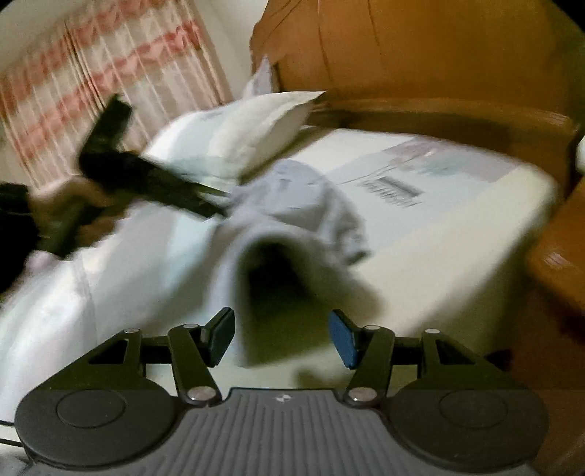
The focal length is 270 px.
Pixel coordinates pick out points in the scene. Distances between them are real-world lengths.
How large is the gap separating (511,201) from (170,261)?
0.47m

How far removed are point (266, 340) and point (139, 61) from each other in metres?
3.06

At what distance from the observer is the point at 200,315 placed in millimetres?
265

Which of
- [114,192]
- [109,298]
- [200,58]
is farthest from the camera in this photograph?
[200,58]

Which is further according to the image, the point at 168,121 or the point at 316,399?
the point at 168,121

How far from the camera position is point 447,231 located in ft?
0.73

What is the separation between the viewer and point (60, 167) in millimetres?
2072

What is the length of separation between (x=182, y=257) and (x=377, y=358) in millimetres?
376

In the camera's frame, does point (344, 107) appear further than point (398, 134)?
Yes

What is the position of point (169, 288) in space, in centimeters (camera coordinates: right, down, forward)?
(-15.3, 5.1, 33.8)

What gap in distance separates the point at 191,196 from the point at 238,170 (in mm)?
313

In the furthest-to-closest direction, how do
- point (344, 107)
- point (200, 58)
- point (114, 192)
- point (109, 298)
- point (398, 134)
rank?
point (200, 58) > point (344, 107) > point (398, 134) > point (109, 298) > point (114, 192)

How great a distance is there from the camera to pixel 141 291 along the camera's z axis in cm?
36.4

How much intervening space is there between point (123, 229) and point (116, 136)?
0.62m

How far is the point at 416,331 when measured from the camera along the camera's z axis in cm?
16.6

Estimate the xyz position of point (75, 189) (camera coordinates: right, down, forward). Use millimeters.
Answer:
(-222, -64, 220)

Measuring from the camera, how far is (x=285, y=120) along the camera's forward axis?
63.0 cm

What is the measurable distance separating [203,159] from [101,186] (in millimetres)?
389

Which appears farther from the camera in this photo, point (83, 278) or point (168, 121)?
point (168, 121)

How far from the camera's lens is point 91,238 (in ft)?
0.79

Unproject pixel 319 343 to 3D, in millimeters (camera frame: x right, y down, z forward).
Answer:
(26, 68, 189)

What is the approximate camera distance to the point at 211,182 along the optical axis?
1.891 ft

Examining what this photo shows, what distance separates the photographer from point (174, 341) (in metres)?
0.08
